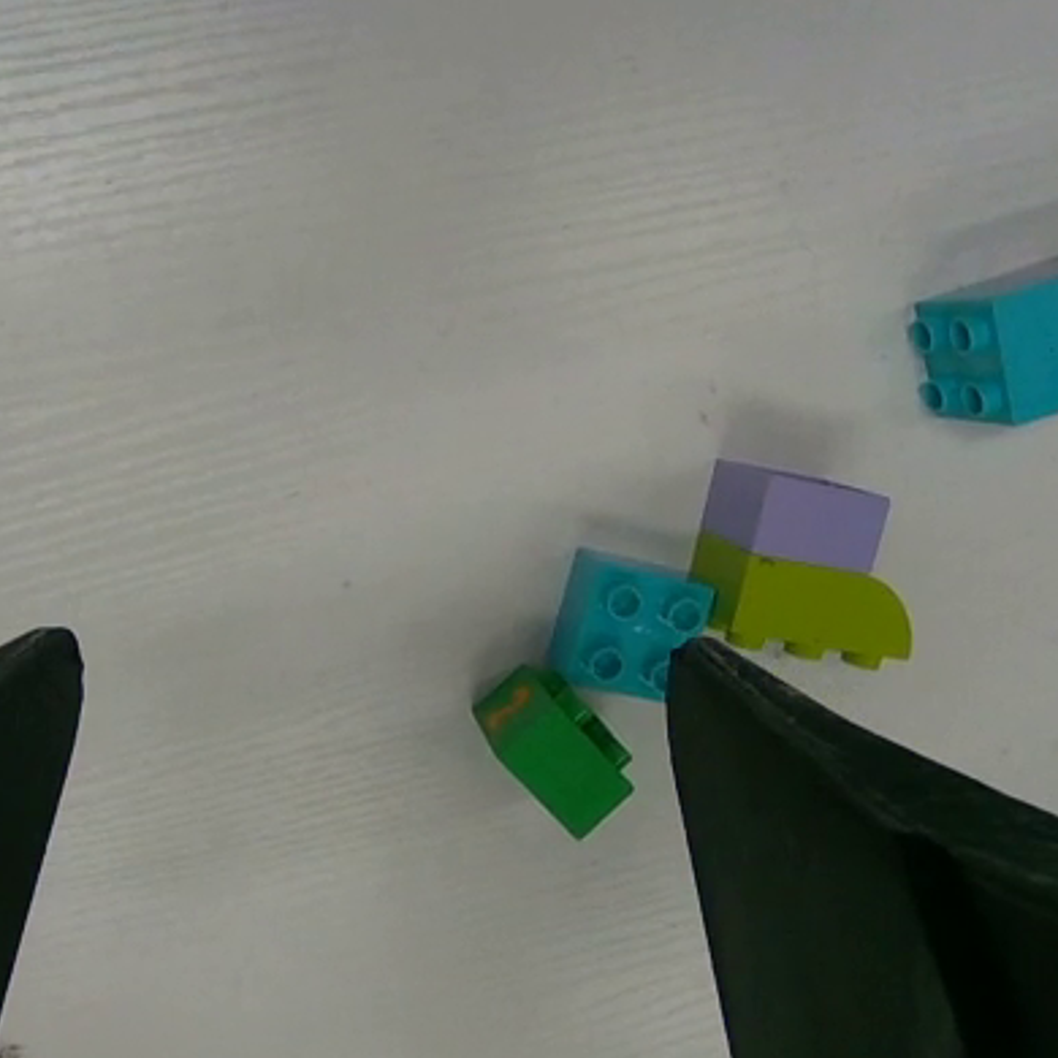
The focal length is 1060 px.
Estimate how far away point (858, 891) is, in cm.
8.5
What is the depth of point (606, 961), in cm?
29.7
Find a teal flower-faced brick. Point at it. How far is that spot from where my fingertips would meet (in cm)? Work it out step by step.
Where the fingertips would meet: pixel (364, 656), depth ≈ 14.9 cm
Teal flower-faced brick: pixel (628, 611), depth ≈ 25.6 cm
Forward = object depth − fingertip depth = 25.6 − 14.9 = 10.7 cm
Right of the fingertips ≈ 6.0 cm
Down from the fingertips ≈ 0.2 cm
Straight-line distance = √(forward² + right² + down²) = √(10.7² + 6.0² + 0.2²) = 12.3 cm
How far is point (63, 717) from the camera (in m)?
0.144
